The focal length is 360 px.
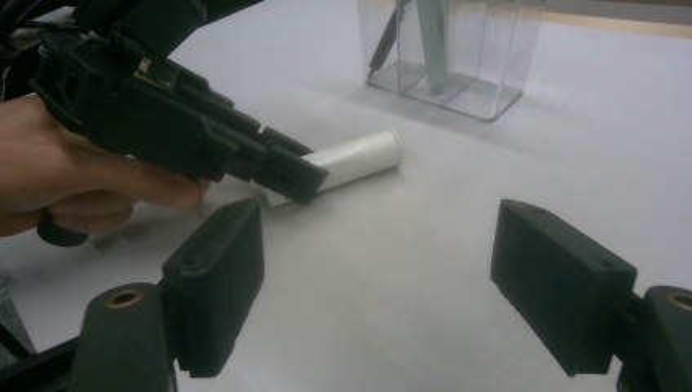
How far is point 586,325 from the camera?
6.9cm

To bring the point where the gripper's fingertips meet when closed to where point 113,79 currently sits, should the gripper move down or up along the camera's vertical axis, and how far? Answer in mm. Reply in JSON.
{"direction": "up", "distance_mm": 52}

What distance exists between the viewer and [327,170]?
216 millimetres

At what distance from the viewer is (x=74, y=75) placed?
5.36 inches

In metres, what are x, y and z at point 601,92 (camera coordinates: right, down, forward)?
(0.203, -0.082, 0.279)

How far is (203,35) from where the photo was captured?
0.48m

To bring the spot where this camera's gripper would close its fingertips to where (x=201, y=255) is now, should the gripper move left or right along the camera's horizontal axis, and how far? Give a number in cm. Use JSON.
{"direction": "left", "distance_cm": 3.7}

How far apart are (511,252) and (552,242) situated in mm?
15

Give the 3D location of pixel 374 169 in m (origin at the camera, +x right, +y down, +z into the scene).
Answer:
(0.019, -0.017, 0.230)

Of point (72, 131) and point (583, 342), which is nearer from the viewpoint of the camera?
point (583, 342)

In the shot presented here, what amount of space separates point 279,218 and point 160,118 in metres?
0.09

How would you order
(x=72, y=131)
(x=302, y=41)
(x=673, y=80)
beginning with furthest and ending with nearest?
(x=302, y=41), (x=673, y=80), (x=72, y=131)

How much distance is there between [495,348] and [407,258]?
58 millimetres

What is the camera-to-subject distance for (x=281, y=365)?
0.508 ft

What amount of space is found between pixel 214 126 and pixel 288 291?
9.0cm

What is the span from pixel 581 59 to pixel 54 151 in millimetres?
395

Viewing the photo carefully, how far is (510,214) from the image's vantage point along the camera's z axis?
90mm

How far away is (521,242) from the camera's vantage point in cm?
8.7

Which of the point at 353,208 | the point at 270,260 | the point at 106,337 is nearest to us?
the point at 106,337

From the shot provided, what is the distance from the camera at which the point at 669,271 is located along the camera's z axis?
164 mm

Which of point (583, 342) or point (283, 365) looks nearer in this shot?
point (583, 342)

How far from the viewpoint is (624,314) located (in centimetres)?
6.6

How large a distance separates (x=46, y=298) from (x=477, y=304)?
0.23 meters

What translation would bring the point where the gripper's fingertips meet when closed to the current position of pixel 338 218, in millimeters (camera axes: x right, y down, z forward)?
(-13, 7, 101)

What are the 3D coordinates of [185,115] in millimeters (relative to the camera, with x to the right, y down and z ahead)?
(-70, -36, 156)

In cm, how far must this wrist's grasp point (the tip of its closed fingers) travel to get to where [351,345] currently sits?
7.5

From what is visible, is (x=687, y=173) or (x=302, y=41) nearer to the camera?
(x=687, y=173)
